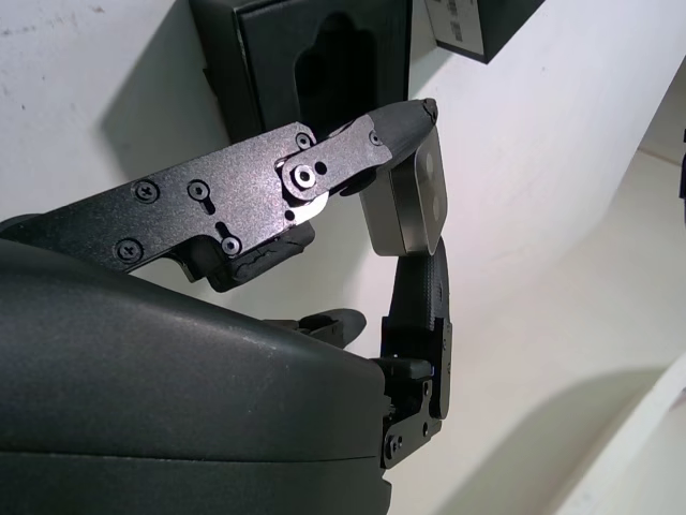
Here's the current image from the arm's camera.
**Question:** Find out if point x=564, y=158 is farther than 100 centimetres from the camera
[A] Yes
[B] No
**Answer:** [B] No

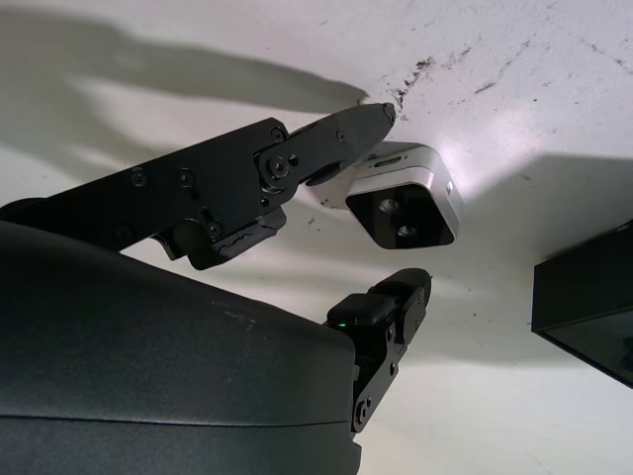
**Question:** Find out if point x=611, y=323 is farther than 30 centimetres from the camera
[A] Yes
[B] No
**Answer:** [B] No

